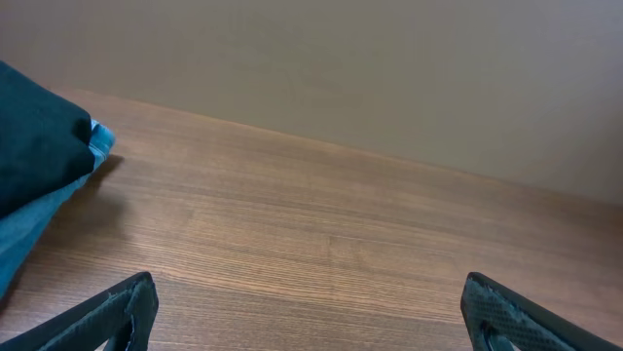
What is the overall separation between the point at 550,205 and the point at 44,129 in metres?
0.80

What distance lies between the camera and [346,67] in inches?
21.57

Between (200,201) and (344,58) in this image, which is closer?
(200,201)

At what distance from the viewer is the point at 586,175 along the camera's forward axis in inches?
26.63

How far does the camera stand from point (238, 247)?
335 millimetres

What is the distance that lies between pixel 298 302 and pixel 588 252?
510mm

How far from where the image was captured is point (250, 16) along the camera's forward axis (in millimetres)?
502

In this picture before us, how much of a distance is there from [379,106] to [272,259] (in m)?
0.37

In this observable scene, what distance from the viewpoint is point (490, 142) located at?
63.2 cm

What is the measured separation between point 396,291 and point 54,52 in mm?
648

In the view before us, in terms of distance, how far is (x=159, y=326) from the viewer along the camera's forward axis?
24.5cm

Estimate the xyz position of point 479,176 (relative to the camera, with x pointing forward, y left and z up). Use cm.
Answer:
(66.2, -35.2, -0.2)

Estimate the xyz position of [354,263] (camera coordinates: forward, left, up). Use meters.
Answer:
(0.355, -0.048, -0.098)

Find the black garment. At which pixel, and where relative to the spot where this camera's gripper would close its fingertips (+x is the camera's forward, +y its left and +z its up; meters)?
[35,146], offset (0.138, 0.205, 0.056)

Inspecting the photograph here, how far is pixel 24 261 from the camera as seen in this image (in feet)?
0.86

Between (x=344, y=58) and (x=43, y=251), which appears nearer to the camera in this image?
(x=43, y=251)

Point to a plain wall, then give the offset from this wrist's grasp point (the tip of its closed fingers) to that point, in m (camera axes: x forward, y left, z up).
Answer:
[340,58], offset (0.445, -0.049, 0.234)

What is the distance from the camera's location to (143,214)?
341 millimetres
